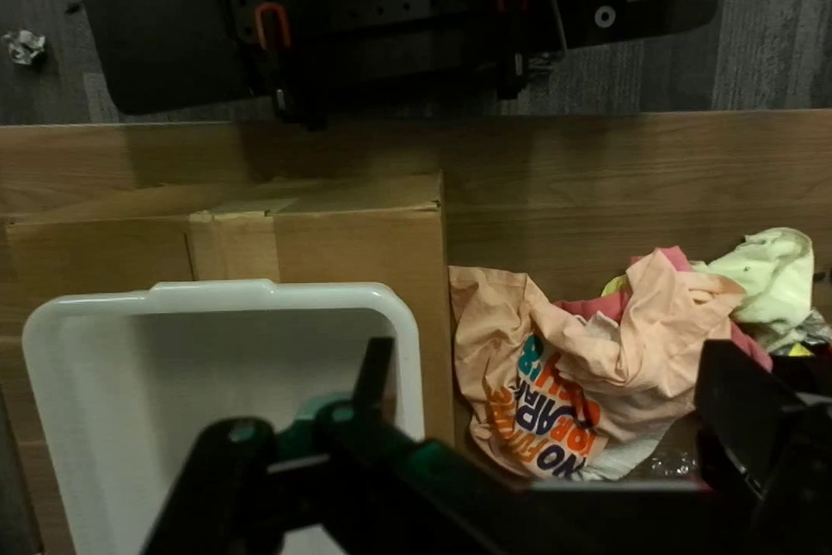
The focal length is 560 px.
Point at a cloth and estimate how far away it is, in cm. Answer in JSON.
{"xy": [769, 263], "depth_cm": 68.5}
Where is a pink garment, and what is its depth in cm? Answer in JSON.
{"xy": [609, 305], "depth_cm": 68.3}
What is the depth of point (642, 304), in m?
0.663
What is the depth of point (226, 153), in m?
0.696
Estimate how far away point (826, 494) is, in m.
0.085
